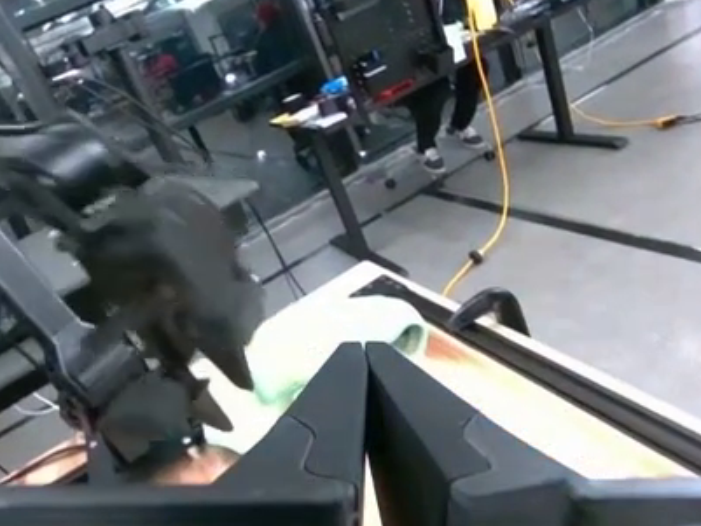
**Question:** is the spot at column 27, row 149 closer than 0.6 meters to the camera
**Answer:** Yep.

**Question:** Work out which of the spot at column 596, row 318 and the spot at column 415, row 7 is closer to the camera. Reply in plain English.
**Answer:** Pretty sure it's the spot at column 596, row 318.

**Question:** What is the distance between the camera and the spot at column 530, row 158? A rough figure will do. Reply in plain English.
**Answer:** Around 3.1 meters.

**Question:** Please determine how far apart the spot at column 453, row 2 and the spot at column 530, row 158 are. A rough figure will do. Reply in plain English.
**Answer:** Around 1.0 meters.

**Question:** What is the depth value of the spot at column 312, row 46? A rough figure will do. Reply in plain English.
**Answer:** About 3.3 meters from the camera.

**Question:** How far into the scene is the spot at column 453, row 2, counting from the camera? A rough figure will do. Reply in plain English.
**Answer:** About 2.4 meters from the camera.

